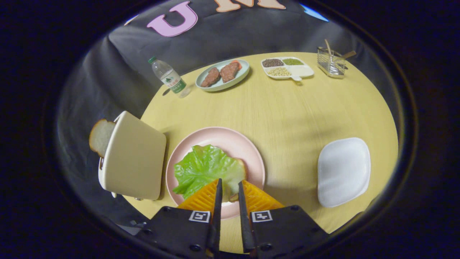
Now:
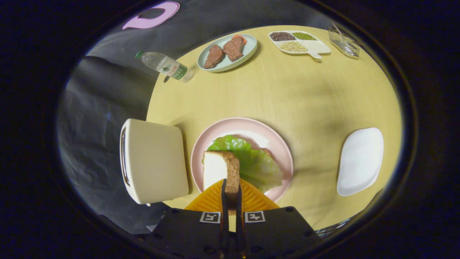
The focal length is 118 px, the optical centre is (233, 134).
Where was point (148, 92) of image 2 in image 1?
[146, 101]
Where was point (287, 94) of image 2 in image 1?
[266, 113]
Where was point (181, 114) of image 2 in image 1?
[170, 125]
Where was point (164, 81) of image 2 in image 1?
[163, 94]
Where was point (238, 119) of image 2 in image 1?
[217, 130]
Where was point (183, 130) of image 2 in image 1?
[168, 138]
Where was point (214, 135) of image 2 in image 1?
[194, 142]
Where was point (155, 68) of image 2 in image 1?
[159, 77]
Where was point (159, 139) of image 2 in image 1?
[144, 138]
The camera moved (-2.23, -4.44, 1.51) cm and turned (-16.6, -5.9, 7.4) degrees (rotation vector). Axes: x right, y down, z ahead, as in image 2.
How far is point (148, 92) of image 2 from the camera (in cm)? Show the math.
In image 1: (146, 101)
Lens distortion: too large to triangulate
Depth ≈ 59.1 cm
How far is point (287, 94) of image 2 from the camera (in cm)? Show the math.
In image 1: (266, 113)
Lens distortion: too large to triangulate
Depth ≈ 21.2 cm
